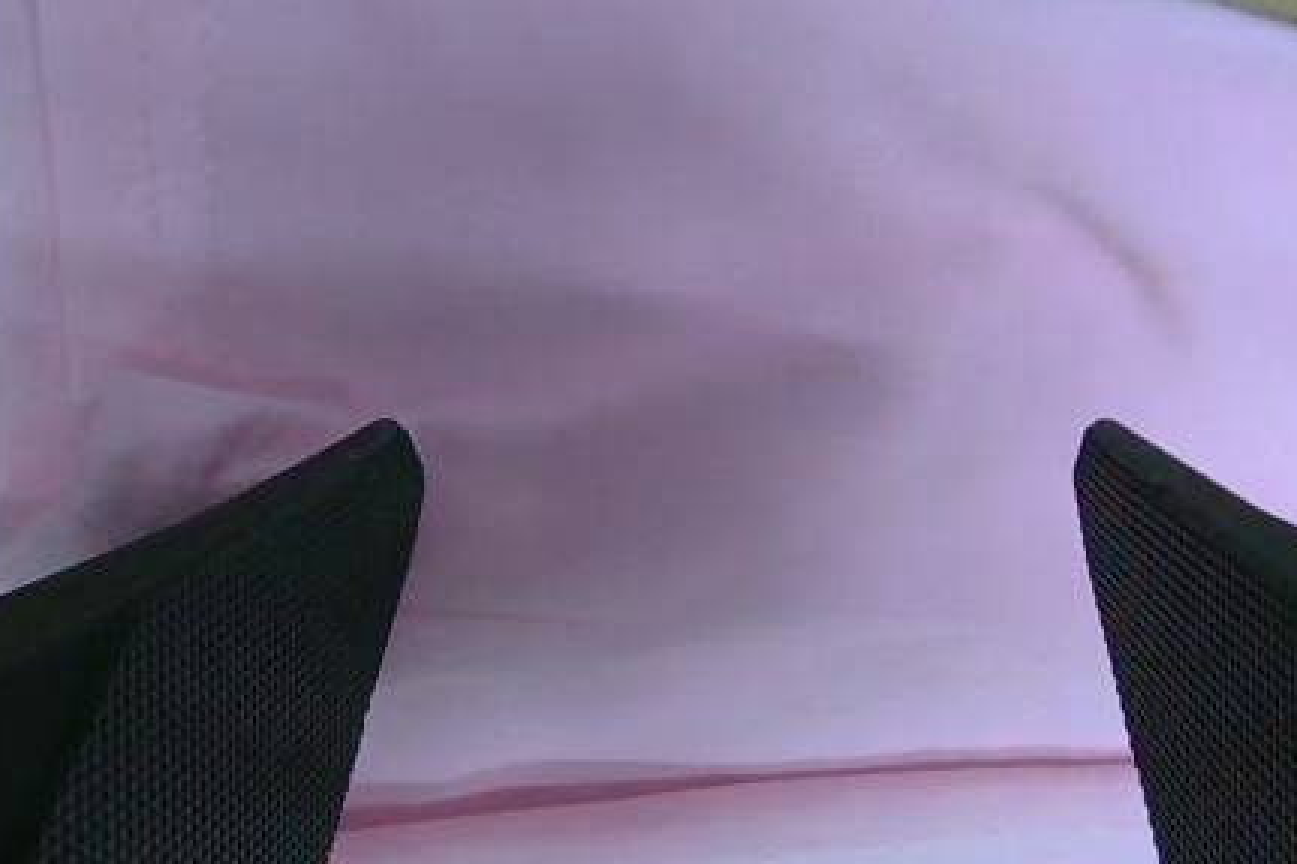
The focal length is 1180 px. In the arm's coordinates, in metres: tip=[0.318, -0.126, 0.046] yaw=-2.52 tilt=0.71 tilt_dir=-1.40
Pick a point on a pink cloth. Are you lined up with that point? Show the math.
Pink cloth: at (744, 227)
Where the gripper would land if it went straight down: (675, 378)
Gap right in the picture ≈ 0.010 m
Gap up in the picture ≈ 0.022 m
Picture right, in the arm's axes = (cos(yaw), sin(yaw)) = (cos(-2.52), sin(-2.52)) = (-0.813, -0.582)
Picture up, in the arm's axes = (-sin(yaw), cos(yaw)) = (0.582, -0.813)
Move = gap right × picture right + gap up × picture up = 0.010 × (-0.813, -0.582) + 0.022 × (0.582, -0.813) = (0.005, -0.024) m
New position = tip + move = (0.318, -0.126) + (0.005, -0.024) = (0.323, -0.150) m
Distance to move = √(0.005² + (-0.024)²) = 0.025 m
Lined up (within 0.02 m)? 0.025 ≥ 0.02, so no
